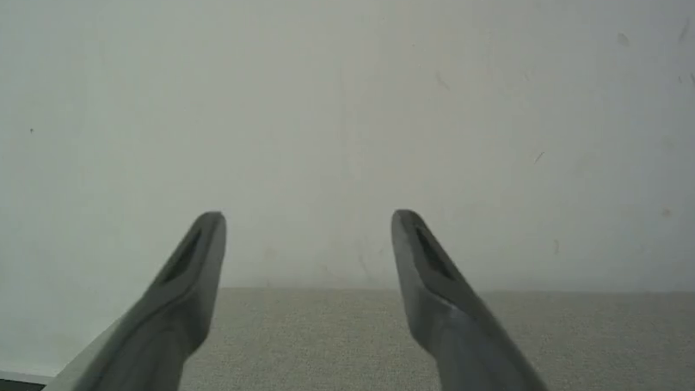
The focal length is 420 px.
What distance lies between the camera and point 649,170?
0.53m

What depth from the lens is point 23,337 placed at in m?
0.85

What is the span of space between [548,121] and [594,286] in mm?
251

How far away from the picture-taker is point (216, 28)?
522 millimetres

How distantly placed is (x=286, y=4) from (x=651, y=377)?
507 millimetres

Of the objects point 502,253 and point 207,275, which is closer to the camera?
point 207,275

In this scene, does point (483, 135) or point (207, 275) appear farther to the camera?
point (483, 135)

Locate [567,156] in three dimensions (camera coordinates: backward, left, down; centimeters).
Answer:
(-53.2, -27.1, -4.8)

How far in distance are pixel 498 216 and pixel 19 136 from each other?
74.0cm

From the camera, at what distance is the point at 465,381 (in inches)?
2.67

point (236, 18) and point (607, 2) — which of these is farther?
point (236, 18)

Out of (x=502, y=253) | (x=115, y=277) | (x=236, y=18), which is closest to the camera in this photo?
(x=236, y=18)

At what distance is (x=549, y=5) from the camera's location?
1.508ft

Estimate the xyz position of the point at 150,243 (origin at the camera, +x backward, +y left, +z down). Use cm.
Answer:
(-69.7, 33.1, 8.2)

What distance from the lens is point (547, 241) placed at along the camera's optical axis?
587mm

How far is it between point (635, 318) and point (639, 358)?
6.2 centimetres

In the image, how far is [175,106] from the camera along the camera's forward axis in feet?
1.90

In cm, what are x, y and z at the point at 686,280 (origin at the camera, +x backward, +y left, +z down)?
(-57.8, -44.9, 11.3)

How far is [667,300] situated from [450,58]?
0.33 m

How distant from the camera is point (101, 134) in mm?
614

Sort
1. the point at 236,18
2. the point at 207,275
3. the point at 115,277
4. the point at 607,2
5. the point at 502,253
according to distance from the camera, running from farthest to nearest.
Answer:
the point at 115,277 > the point at 502,253 > the point at 236,18 > the point at 607,2 > the point at 207,275

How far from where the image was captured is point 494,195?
0.57 metres

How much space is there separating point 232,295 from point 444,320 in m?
0.50
